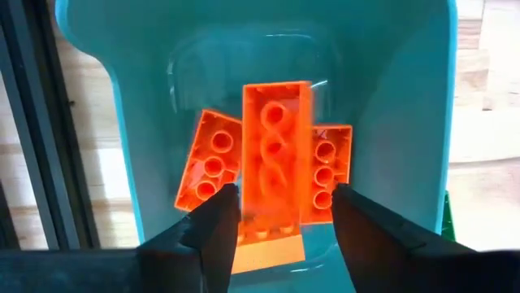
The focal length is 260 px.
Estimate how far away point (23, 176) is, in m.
0.175
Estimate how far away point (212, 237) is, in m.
0.067
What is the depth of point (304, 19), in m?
0.151
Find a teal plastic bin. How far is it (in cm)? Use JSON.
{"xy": [181, 50], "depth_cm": 16.0}
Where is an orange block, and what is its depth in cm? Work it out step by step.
Pixel: (333, 135)
Endpoints: (318, 223), (335, 126)
Size in pixels = sqrt((335 - 318)^2 + (223 - 126)^2) = 98 px
Actual size: about 6.3 cm
Depth = focal length * actual size / size in pixels = 260 * 6.3 / 98 = 16.7 cm
